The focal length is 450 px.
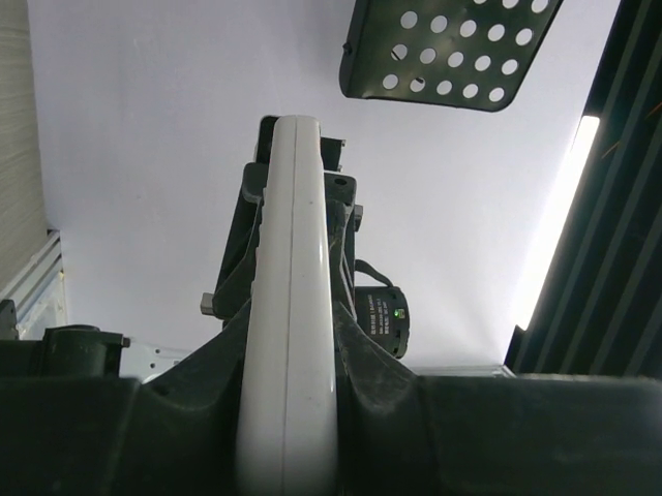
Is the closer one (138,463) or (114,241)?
(138,463)

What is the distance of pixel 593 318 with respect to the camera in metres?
2.27

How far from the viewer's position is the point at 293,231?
104 millimetres

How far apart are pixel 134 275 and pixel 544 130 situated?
0.79 m

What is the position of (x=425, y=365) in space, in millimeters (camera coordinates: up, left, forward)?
(-261, -208, 1008)

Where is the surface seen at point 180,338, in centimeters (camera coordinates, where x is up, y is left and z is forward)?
(-17.3, 28.9, 83.7)

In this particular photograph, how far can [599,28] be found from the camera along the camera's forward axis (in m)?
0.80

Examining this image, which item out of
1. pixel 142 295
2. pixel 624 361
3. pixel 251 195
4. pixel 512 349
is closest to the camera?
pixel 251 195

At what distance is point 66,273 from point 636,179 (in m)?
2.25

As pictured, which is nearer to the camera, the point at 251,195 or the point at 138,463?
the point at 138,463

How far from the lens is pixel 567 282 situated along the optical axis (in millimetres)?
2426

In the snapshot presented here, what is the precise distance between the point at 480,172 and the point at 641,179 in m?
1.55

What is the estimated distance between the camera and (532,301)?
265.0 cm

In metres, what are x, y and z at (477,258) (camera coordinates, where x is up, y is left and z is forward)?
(-0.022, -0.293, 0.922)

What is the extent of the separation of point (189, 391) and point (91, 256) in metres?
0.77

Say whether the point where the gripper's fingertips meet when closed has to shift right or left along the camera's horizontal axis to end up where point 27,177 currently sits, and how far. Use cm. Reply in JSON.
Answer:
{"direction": "left", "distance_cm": 40.5}

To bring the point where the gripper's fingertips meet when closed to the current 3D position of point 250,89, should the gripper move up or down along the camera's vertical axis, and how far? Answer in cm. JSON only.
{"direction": "up", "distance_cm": 26.6}

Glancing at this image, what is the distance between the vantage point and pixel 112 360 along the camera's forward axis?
468 mm

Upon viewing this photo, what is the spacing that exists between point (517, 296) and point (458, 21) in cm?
59.8

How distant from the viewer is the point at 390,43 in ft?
2.03

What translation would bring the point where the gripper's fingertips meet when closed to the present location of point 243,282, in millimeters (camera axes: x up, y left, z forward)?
(3, 25, 47)

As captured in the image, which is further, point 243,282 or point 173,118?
point 173,118

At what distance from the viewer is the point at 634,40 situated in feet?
6.76

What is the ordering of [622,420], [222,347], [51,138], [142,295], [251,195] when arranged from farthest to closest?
[142,295]
[51,138]
[251,195]
[222,347]
[622,420]

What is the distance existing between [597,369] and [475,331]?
5.355ft

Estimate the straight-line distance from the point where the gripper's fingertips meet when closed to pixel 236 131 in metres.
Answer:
0.61

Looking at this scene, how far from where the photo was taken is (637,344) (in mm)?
2068
